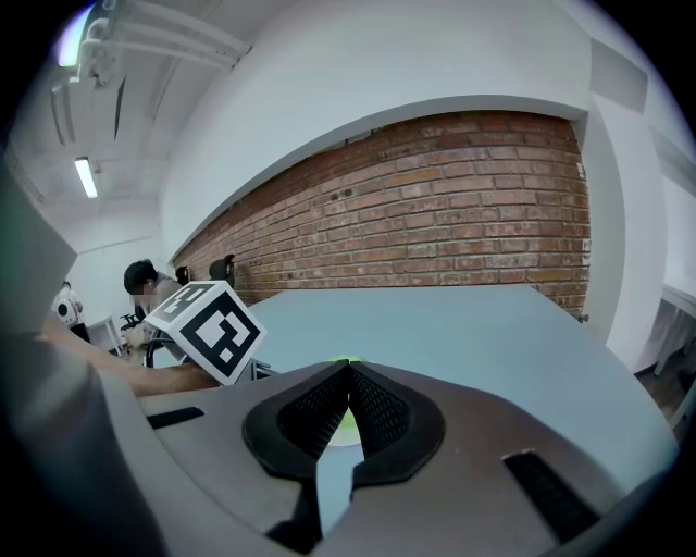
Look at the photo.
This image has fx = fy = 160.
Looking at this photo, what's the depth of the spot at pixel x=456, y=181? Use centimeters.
Somewhere near 47.3 centimeters.
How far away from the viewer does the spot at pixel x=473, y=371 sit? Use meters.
About 0.203 meters.
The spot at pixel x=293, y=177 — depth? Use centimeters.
Its depth is about 75.3 centimeters.
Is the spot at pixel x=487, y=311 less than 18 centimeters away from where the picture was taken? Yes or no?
no
